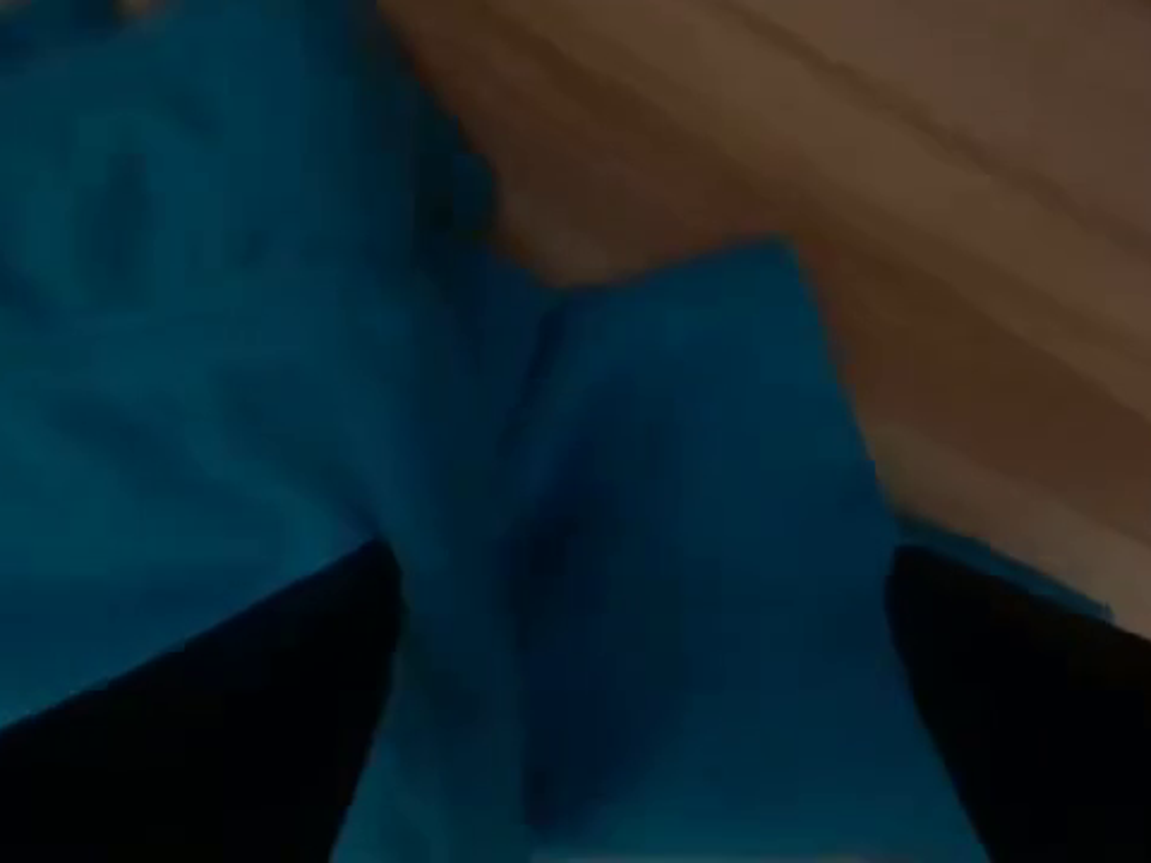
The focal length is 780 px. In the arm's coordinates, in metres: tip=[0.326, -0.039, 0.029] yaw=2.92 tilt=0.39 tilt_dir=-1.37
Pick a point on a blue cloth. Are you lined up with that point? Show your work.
Blue cloth: pixel (639, 552)
Going straight down, the gripper lands at: (662, 533)
Gap right in the picture ≈ -0.004 m
Gap up in the picture ≈ -0.003 m
Picture right, in the arm's axes = (cos(yaw), sin(yaw)) = (cos(2.92), sin(2.92)) = (-0.976, 0.220)
Picture up, in the arm's axes = (-sin(yaw), cos(yaw)) = (-0.220, -0.976)
Move = gap right * picture right + gap up * picture up = -0.004 * (-0.976, 0.220) + (-0.003) * (-0.220, -0.976) = (0.005, 0.002) m
Target = tip + move = (0.326, -0.039) + (0.005, 0.002) = (0.331, -0.037) m
Distance to move = sqrt(0.005^2 + 0.002^2) = 0.005 m
Lined up (within 0.02 m)? 0.005 < 0.02, so yes
